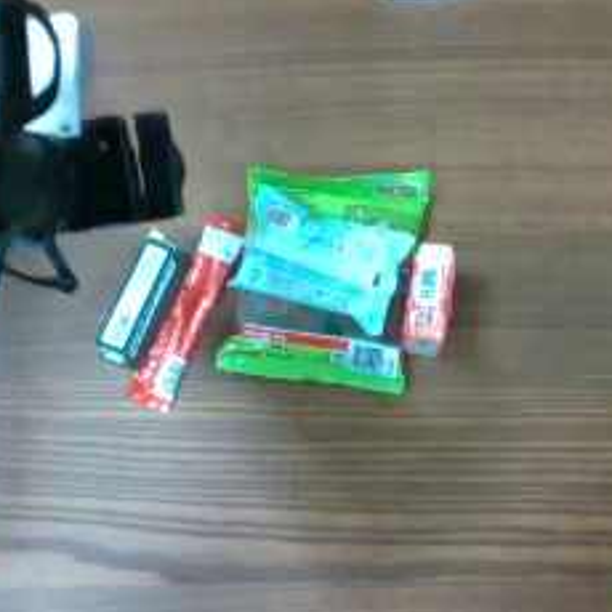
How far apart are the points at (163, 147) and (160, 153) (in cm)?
0.4
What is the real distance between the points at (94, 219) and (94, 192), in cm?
1.6
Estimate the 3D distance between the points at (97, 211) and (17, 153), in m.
0.142
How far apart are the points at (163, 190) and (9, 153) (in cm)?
17.0
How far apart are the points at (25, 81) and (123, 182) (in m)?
0.101
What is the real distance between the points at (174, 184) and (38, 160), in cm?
10.0
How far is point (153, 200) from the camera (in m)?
0.748
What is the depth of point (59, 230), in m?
0.738
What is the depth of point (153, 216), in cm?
74.9
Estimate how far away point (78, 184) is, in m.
0.708
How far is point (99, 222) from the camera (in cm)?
73.4
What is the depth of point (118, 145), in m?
0.726
